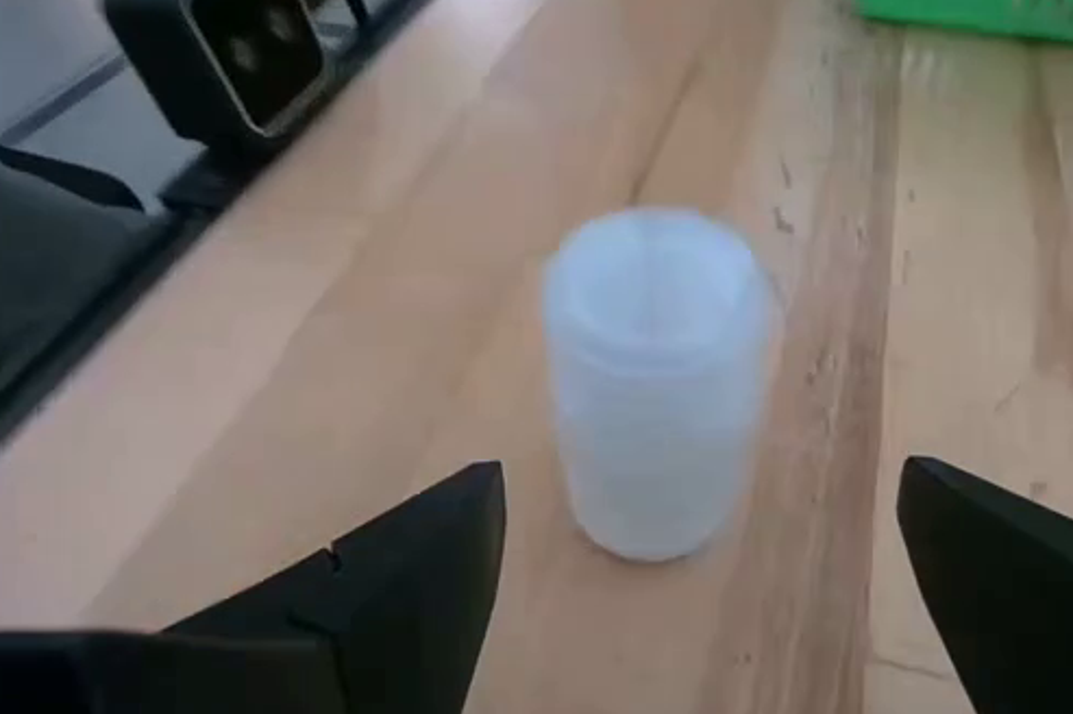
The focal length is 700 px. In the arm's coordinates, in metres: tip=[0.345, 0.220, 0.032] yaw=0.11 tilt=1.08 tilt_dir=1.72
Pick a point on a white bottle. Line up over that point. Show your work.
White bottle: at (656, 288)
Going straight down, the gripper lands at: (701, 485)
Gap right in the picture: about -0.005 m
Gap up in the picture: about 0.010 m
Picture right, in the arm's axes = (cos(yaw), sin(yaw)) = (cos(0.11), sin(0.11)) = (0.994, 0.110)
Picture up, in the arm's axes = (-sin(yaw), cos(yaw)) = (-0.110, 0.994)
Move = gap right * picture right + gap up * picture up = -0.005 * (0.994, 0.110) + 0.010 * (-0.110, 0.994) = (-0.006, 0.009) m
Goal = tip + move = (0.345, 0.220) + (-0.006, 0.009) = (0.339, 0.229) m
Distance to move = sqrt((-0.006)^2 + 0.009^2) = 0.011 m
Lined up before the move (within 0.02 m)? 0.011 < 0.02, so yes
